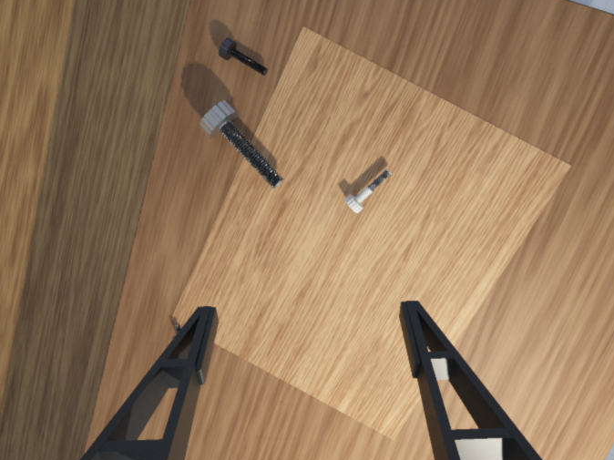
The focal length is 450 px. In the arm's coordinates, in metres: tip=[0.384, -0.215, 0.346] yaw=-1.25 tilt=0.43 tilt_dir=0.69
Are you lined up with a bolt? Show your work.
Bolt: at (365, 192)
Where the gripper would land: (362, 194)
Error right in the picture: about 0.003 m
Error up in the picture: about 0.002 m
Picture right, in the arm's axes = (cos(yaw), sin(yaw)) = (cos(-1.25), sin(-1.25)) = (0.315, -0.949)
Picture up, in the arm's axes = (-sin(yaw), cos(yaw)) = (0.949, 0.315)
Move = error right * picture right + error up * picture up = 0.003 * (0.315, -0.949) + 0.002 * (0.949, 0.315) = (0.003, -0.002) m
Goal = tip + move = (0.384, -0.215) + (0.003, -0.002) = (0.387, -0.217) m
Distance to move = sqrt(0.003^2 + (-0.002)^2) = 0.004 m
Lined up (within 0.02 m)? 0.004 < 0.02, so yes
